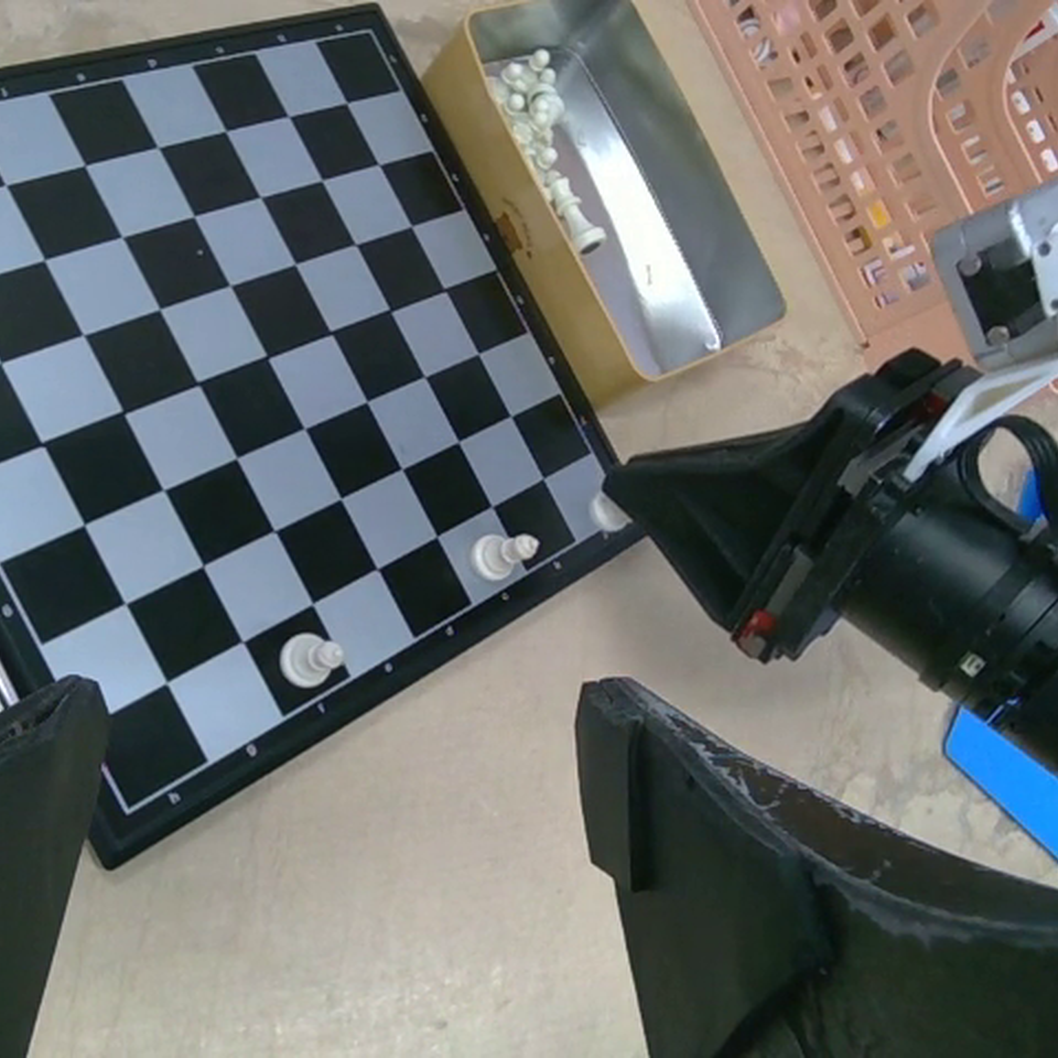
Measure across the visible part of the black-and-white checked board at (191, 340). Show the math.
Physical span: about 27.9 cm
Endpoints: (48, 65), (379, 700)
Apparent span = sqrt((379 - 48)^2 + (700 - 65)^2) = 716 px
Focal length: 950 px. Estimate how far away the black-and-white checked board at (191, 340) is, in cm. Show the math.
Distance = focal length * physical span / apparent span = 950 * 27.9 / 716 = 37.0 cm
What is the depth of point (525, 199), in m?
0.43
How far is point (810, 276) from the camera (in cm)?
56.5
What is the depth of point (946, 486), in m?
0.28
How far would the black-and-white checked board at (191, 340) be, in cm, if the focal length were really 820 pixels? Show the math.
Distance = focal length * physical span / apparent span = 820 * 27.9 / 716 = 32.0 cm
